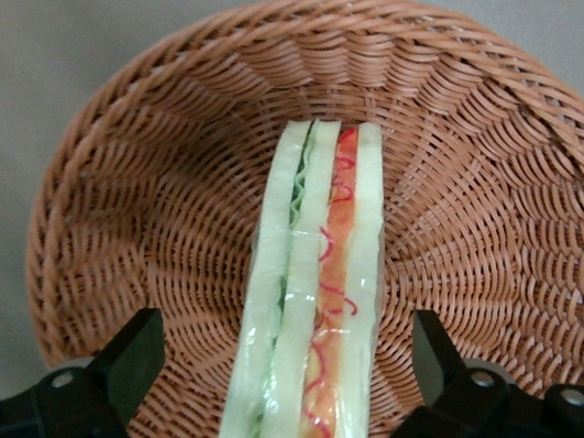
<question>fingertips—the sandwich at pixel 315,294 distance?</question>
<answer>0.013 m</answer>
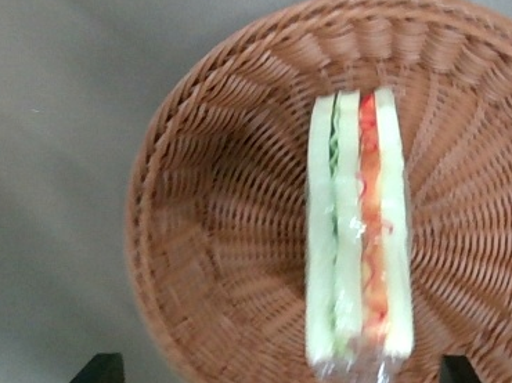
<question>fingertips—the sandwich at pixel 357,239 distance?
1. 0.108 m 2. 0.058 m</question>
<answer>1</answer>
